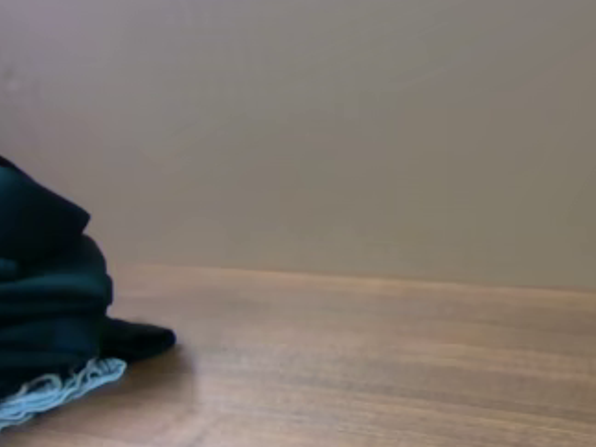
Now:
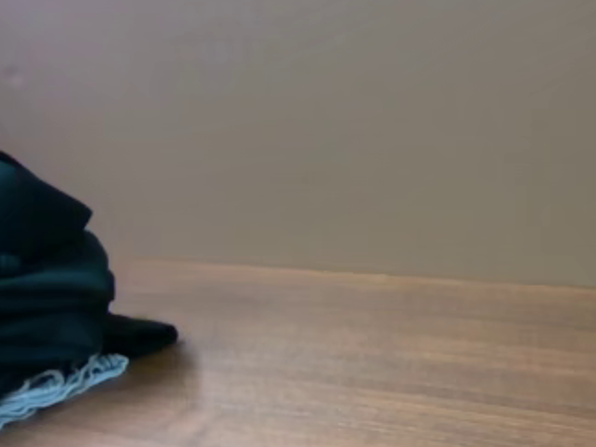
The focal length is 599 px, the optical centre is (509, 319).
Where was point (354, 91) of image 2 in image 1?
[352, 95]
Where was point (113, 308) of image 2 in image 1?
[110, 312]
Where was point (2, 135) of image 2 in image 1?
[0, 139]
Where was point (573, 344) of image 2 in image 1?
[570, 348]
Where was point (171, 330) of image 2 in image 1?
[170, 334]
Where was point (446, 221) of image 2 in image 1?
[444, 225]
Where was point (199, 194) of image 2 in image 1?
[197, 197]
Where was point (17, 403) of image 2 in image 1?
[14, 408]
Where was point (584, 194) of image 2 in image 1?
[581, 197]
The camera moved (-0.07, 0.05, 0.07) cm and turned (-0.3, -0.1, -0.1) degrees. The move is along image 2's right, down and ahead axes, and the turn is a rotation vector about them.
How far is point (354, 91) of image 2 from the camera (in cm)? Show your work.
Same point in image 1: (352, 95)
Lens distortion: small
Corrected for the turn = (352, 95) rotated by (0.3, 0.1, 0.1) degrees = (353, 91)
Disparity in x = 353 − 354 = -1 px, too small to triangulate
Estimated depth ≈ 61.2 cm
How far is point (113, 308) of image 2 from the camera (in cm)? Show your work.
Same point in image 1: (110, 312)
Lens distortion: small
Corrected for the turn = (110, 312) rotated by (0.3, 0.1, 0.1) degrees = (111, 308)
Disparity in x = 111 − 113 = -2 px, too small to triangulate
Estimated depth ≈ 66.0 cm
